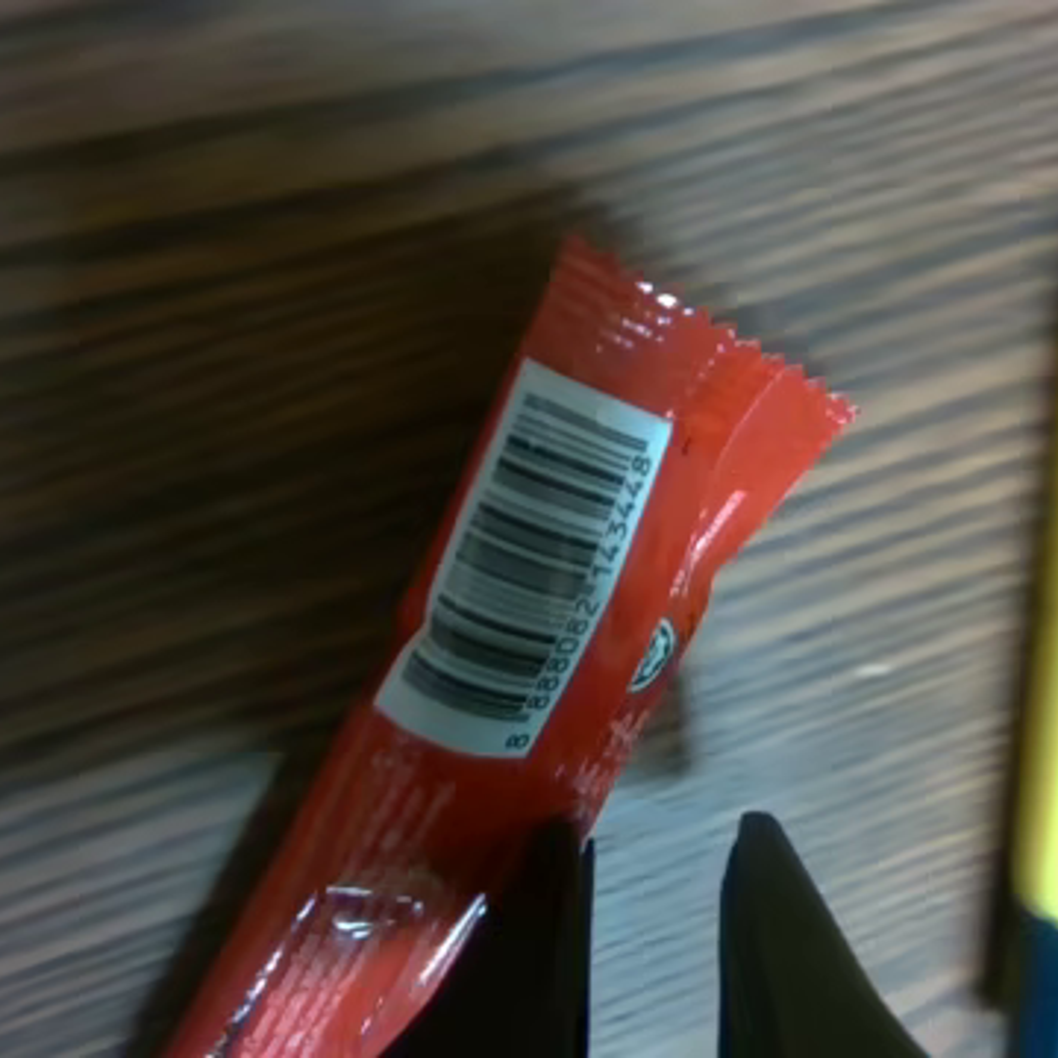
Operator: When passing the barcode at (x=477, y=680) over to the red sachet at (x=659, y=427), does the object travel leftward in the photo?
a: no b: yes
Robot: a
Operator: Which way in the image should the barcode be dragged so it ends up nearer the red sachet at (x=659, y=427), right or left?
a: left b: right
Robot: b
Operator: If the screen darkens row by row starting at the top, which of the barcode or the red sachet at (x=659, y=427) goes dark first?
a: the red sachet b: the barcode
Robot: a
